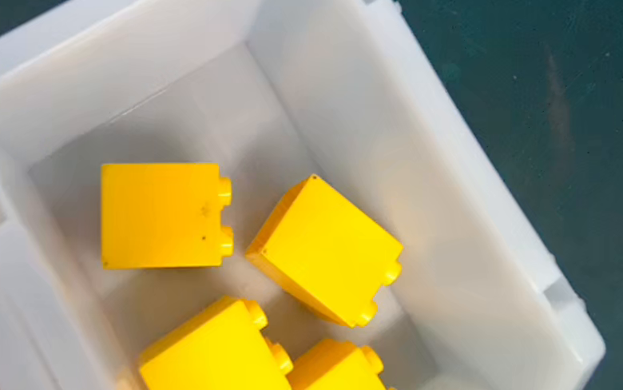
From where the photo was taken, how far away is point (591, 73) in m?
0.255

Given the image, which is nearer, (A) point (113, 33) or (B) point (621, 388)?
(A) point (113, 33)

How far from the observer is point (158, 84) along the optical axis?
190 millimetres

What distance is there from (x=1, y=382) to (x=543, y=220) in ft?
0.684

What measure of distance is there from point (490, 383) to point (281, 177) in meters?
0.098

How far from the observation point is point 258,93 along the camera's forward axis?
21.2 centimetres

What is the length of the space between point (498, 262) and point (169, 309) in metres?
0.110

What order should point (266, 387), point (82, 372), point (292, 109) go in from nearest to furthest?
point (82, 372) < point (266, 387) < point (292, 109)

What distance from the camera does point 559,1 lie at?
254 mm

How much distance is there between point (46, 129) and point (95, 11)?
5.4cm

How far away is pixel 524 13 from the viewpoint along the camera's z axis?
249 mm

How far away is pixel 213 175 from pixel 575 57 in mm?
169

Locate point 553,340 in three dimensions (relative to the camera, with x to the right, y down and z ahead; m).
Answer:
(0.060, 0.035, 0.160)

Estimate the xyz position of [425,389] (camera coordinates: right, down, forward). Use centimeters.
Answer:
(3.9, 6.8, 22.3)

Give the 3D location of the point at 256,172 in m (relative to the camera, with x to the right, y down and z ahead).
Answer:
(-0.023, -0.008, 0.209)

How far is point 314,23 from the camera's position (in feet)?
0.552

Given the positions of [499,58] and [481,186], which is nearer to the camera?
[481,186]

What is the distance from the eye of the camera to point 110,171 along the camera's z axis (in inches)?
6.44

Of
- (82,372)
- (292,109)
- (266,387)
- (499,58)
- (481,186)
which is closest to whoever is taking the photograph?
(82,372)

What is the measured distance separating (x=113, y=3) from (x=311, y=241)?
9.5 centimetres

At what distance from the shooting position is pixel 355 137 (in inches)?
7.38

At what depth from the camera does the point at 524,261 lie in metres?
0.154
